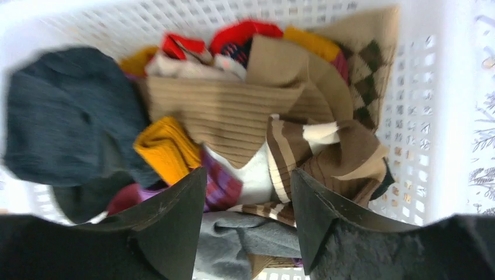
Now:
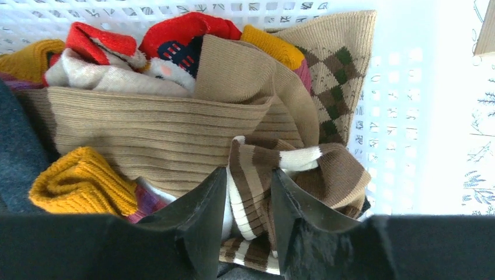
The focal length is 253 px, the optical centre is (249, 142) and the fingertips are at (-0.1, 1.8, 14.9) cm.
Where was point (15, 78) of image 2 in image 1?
[130, 72]
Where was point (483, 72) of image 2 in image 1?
out of view
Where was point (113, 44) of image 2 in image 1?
[189, 45]
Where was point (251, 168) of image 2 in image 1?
[283, 139]
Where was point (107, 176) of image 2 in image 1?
[181, 137]
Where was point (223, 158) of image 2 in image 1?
[264, 131]
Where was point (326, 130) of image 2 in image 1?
[360, 116]
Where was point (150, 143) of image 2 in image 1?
[211, 117]
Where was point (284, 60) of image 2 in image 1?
[320, 53]
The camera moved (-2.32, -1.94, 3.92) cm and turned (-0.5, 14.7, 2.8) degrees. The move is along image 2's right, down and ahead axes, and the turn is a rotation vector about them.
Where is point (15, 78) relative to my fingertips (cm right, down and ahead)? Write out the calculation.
Match in image 1: (130, 72)
Lens distortion: small, but there's too little parallax to triangulate reliably
Depth ≈ 16.6 cm
Right of the camera ≈ -15.6 cm
Down from the camera ≈ -4.3 cm
From the fingertips = (right, down, depth) - fingertips = (-15.6, -4.3, 16.6) - (-0.1, 1.8, 14.9) = (-15.5, -6.1, 1.7) cm
Is that point where the fingertips would close? no
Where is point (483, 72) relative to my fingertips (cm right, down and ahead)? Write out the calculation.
Match in image 1: out of view, so can't triangulate
Depth ≈ 22.3 cm
Right of the camera ≈ 20.8 cm
Down from the camera ≈ -6.3 cm
From the fingertips = (right, down, depth) - fingertips = (20.8, -6.3, 22.3) - (-0.1, 1.8, 14.9) = (20.9, -8.1, 7.4) cm
Is that point where the fingertips would close? no
